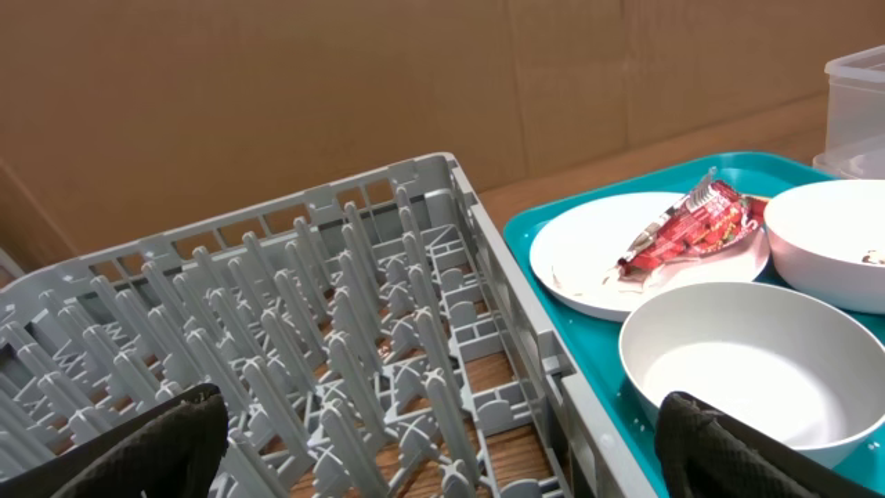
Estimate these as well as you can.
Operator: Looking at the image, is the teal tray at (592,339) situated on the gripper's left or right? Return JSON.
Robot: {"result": "right"}
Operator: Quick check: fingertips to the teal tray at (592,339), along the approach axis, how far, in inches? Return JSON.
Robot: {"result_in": 7.9}
